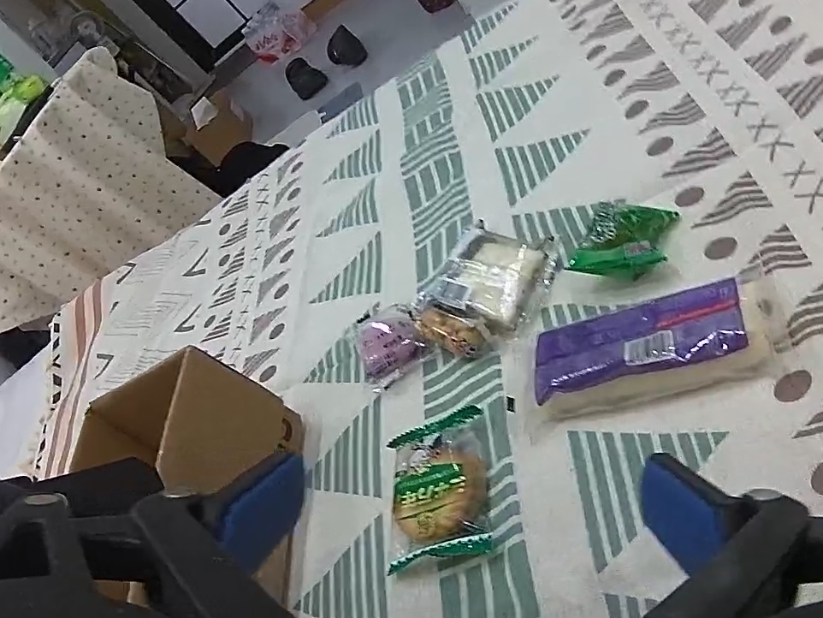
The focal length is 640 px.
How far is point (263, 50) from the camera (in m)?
2.392
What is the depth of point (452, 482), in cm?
29.3
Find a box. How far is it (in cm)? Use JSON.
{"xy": [192, 419], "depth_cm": 31.7}
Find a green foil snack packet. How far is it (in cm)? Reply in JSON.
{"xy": [620, 246], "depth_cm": 31.3}
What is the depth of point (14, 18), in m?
2.255
